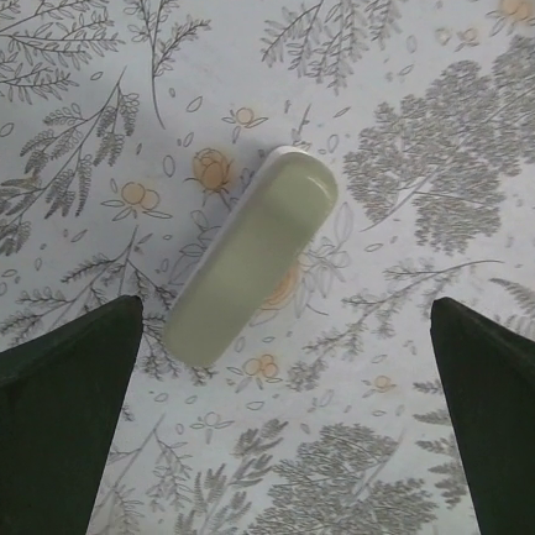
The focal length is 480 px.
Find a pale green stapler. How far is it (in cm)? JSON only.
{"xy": [252, 257], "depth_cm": 18.8}
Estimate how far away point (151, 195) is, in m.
0.228
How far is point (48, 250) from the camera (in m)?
0.228
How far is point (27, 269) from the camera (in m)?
0.229
